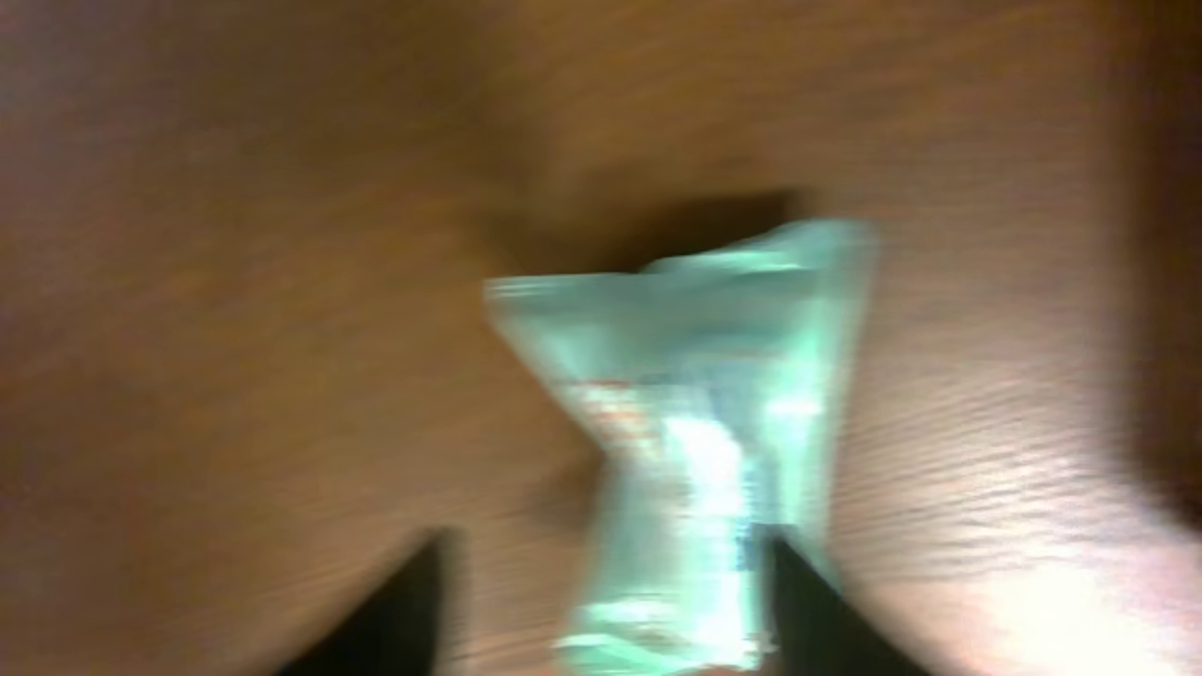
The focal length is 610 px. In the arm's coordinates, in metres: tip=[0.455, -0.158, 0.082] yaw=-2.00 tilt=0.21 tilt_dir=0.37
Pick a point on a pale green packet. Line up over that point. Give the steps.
Pale green packet: at (690, 353)
Going straight down, the gripper lands at: (639, 388)
Offset right in the image: about 0.013 m
Offset up in the image: about 0.010 m
Image right, in the arm's axes = (cos(yaw), sin(yaw)) = (cos(-2.00), sin(-2.00)) = (-0.416, -0.909)
Image up, in the arm's axes = (-sin(yaw), cos(yaw)) = (0.909, -0.416)
Move = offset right * image right + offset up * image up = 0.013 * (-0.416, -0.909) + 0.010 * (0.909, -0.416) = (0.004, -0.016) m
Target = tip + move = (0.455, -0.158) + (0.004, -0.016) = (0.459, -0.174) m
Distance to move = sqrt(0.004^2 + (-0.016)^2) = 0.016 m
Lined up before moving (within 0.02 m)? 0.016 < 0.02, so yes
